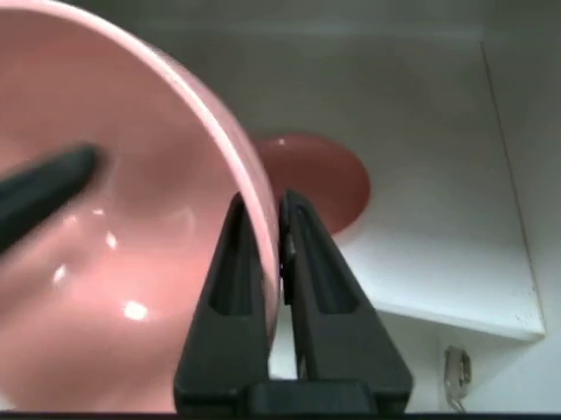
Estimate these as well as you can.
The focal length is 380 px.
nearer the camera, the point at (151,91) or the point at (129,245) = the point at (151,91)
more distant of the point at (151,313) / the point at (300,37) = the point at (300,37)
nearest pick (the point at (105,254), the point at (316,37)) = the point at (105,254)
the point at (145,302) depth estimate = 16.1 centimeters
